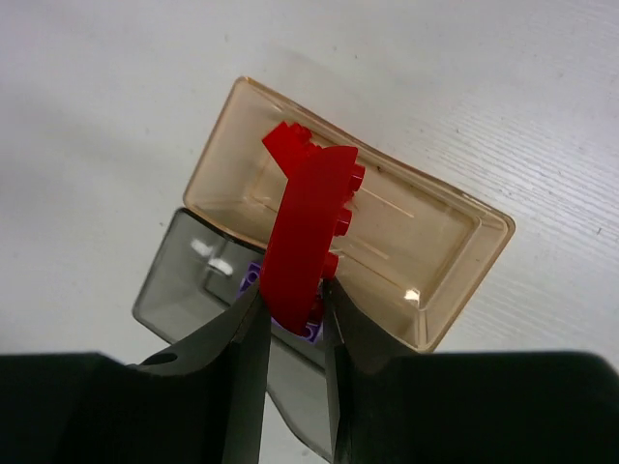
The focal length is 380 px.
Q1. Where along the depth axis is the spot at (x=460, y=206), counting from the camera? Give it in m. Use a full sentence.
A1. Relative to the camera, the spot at (x=460, y=206) sits at a depth of 0.234 meters.

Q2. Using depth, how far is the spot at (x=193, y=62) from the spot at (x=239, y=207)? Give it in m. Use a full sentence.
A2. Measured in 3D, the distance from the spot at (x=193, y=62) to the spot at (x=239, y=207) is 0.112 meters.

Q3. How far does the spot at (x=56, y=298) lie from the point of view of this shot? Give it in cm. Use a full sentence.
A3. From where the picture was taken, the spot at (x=56, y=298) is about 33.7 centimeters away.

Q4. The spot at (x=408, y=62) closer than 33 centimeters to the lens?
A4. yep

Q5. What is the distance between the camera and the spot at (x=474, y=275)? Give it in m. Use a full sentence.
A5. The camera is separated from the spot at (x=474, y=275) by 0.235 meters.

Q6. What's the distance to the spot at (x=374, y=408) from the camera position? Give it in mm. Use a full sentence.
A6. From the viewpoint of this photo, the spot at (x=374, y=408) is 50 millimeters away.

